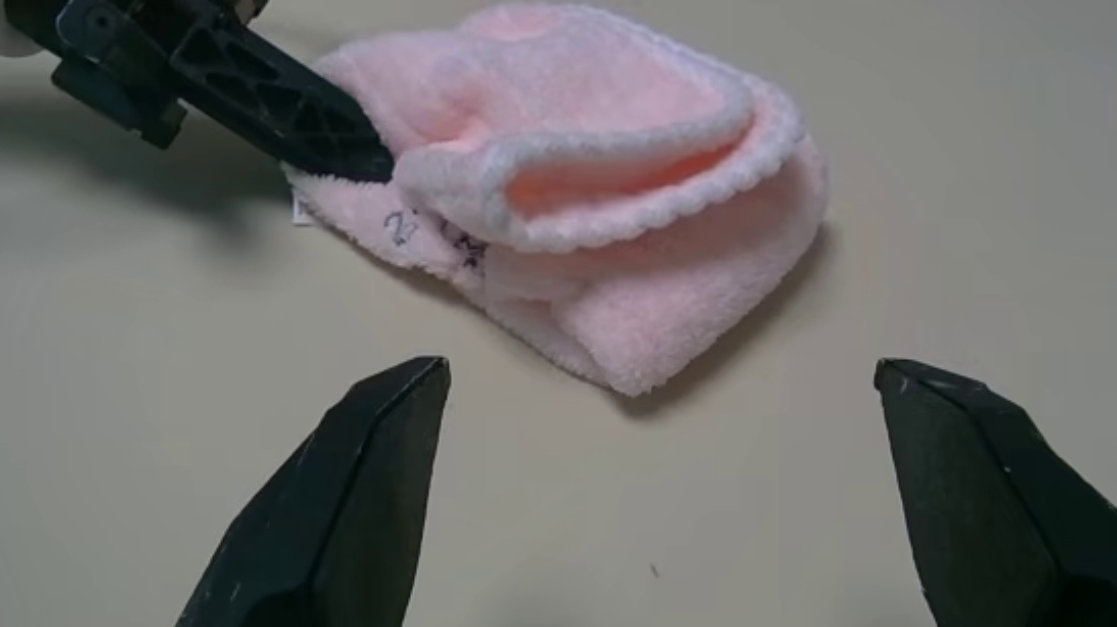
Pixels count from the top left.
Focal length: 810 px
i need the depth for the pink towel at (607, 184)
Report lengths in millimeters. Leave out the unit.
236
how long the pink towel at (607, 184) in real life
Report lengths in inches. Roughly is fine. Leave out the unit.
7
